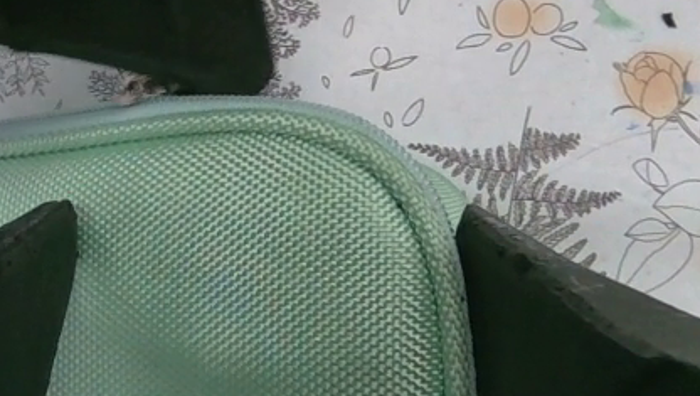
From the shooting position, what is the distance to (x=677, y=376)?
7.4cm

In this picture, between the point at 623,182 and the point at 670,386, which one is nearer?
the point at 670,386

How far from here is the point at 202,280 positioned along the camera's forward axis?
0.14 m

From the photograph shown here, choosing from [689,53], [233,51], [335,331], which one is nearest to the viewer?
[335,331]

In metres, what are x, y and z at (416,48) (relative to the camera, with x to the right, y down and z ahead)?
(0.020, -0.048, 0.229)

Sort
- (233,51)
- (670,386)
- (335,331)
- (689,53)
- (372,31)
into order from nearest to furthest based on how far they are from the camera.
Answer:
1. (670,386)
2. (335,331)
3. (233,51)
4. (689,53)
5. (372,31)

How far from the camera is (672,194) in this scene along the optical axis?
212 millimetres

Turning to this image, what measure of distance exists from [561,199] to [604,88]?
0.03m

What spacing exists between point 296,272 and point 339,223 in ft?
0.04

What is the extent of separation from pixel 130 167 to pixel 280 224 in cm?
3.5

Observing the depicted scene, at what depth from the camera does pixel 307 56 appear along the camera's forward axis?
0.24 metres

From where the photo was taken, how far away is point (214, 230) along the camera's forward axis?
0.466 ft

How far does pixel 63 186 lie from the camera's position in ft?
0.49

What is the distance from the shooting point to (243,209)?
0.462ft

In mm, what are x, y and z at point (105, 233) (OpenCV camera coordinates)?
(-51, 7, 148)

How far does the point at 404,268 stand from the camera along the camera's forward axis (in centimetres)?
13.6

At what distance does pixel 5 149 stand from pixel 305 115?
70 mm

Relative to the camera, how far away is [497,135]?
0.22 metres

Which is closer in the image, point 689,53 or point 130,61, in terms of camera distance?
point 130,61

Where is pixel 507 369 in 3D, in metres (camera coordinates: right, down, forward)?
(0.025, 0.027, 0.123)

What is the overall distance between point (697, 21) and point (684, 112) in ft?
0.09

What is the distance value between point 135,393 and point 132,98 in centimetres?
13.5

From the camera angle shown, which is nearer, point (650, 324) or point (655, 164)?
point (650, 324)
